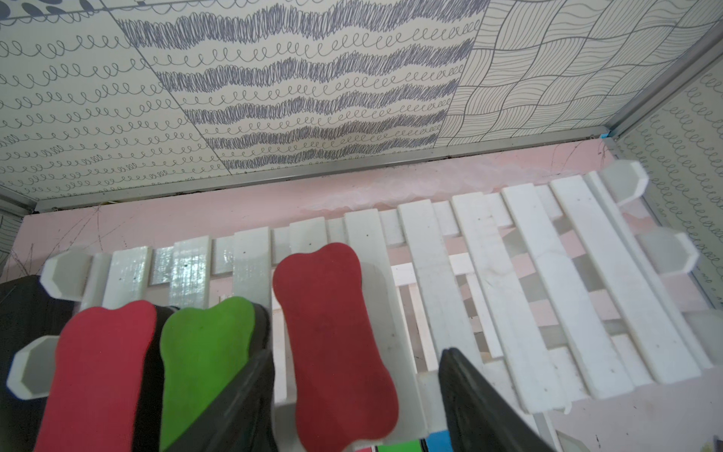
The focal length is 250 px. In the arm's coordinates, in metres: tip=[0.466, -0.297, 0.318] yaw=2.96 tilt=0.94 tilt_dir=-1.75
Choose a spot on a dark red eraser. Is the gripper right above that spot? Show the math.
Dark red eraser: at (337, 341)
Going straight down, the gripper lands at: (357, 363)
Offset right in the image: about -0.009 m
Offset up in the image: about 0.008 m
Image right, in the arm's axes = (cos(yaw), sin(yaw)) = (cos(2.96), sin(2.96)) = (-0.984, 0.181)
Image up, in the arm's axes = (-sin(yaw), cos(yaw)) = (-0.181, -0.984)
Move = offset right * image right + offset up * image up = -0.009 * (-0.984, 0.181) + 0.008 * (-0.181, -0.984) = (0.007, -0.010) m
Goal = tip + move = (0.466, -0.297) + (0.007, -0.010) = (0.473, -0.307) m
Length of the move = sqrt(0.007^2 + (-0.010)^2) = 0.012 m
Lined up (within 0.02 m)? 0.012 < 0.02, so yes
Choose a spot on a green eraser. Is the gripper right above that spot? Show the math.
Green eraser: at (203, 364)
Going straight down, the gripper lands at: (357, 363)
Offset right in the image: about -0.058 m
Offset up in the image: about 0.000 m
Image right, in the arm's axes = (cos(yaw), sin(yaw)) = (cos(2.96), sin(2.96)) = (-0.984, 0.181)
Image up, in the arm's axes = (-sin(yaw), cos(yaw)) = (-0.181, -0.984)
Move = offset right * image right + offset up * image up = -0.058 * (-0.984, 0.181) + 0.000 * (-0.181, -0.984) = (0.057, -0.010) m
Goal = tip + move = (0.466, -0.297) + (0.057, -0.010) = (0.523, -0.307) m
Length of the move = sqrt(0.057^2 + (-0.010)^2) = 0.058 m
Lined up (within 0.02 m)? 0.058 >= 0.02, so no
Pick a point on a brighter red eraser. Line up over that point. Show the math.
Brighter red eraser: at (94, 380)
Going straight down, the gripper lands at: (357, 363)
Offset right in the image: about -0.098 m
Offset up in the image: about -0.005 m
Image right, in the arm's axes = (cos(yaw), sin(yaw)) = (cos(2.96), sin(2.96)) = (-0.984, 0.181)
Image up, in the arm's axes = (-sin(yaw), cos(yaw)) = (-0.181, -0.984)
Move = offset right * image right + offset up * image up = -0.098 * (-0.984, 0.181) + (-0.005) * (-0.181, -0.984) = (0.097, -0.013) m
Goal = tip + move = (0.466, -0.297) + (0.097, -0.013) = (0.563, -0.310) m
Length of the move = sqrt(0.097^2 + (-0.013)^2) = 0.098 m
Lined up already (within 0.02 m)? 0.098 >= 0.02, so no
